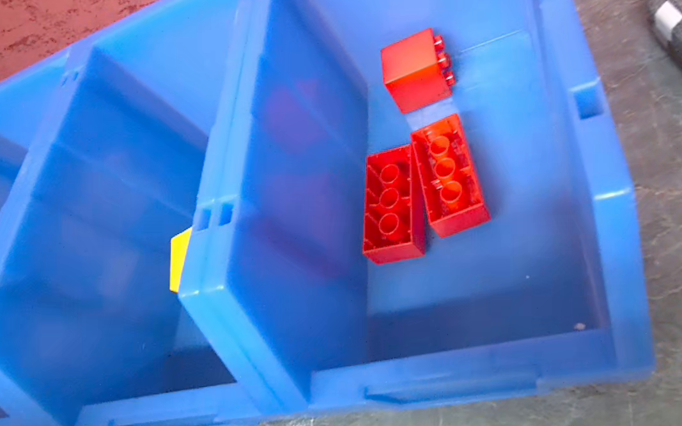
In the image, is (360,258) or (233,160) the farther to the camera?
(360,258)

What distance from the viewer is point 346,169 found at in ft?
0.90

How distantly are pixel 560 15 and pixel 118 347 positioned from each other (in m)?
0.30

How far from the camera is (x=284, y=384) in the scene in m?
0.19

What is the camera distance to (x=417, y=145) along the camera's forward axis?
26.0 centimetres

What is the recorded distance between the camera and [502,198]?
0.785 feet

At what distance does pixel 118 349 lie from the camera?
29.8 centimetres

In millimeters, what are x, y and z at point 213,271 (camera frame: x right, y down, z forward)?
(-46, 21, 175)

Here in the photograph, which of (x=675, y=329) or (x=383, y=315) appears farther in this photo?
(x=383, y=315)

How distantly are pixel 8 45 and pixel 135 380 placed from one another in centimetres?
52.7

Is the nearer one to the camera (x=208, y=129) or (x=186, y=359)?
(x=186, y=359)

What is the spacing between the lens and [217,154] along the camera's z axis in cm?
20.6

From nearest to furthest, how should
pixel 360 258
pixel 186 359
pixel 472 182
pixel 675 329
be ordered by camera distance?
pixel 675 329 → pixel 472 182 → pixel 360 258 → pixel 186 359

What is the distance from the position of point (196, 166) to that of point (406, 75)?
0.650 feet

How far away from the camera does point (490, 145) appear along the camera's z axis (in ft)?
0.85

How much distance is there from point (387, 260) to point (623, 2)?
222mm

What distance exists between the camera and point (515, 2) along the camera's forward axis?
26.6cm

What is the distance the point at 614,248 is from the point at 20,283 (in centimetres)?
28.8

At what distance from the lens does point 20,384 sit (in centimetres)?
25.2

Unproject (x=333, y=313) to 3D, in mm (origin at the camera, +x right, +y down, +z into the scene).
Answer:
(-2, 48, 226)

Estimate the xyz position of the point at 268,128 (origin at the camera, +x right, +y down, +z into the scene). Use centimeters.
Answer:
(-3.2, -3.8, 21.7)

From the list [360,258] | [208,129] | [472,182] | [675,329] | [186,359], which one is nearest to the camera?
[675,329]

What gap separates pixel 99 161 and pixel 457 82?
9.56 inches
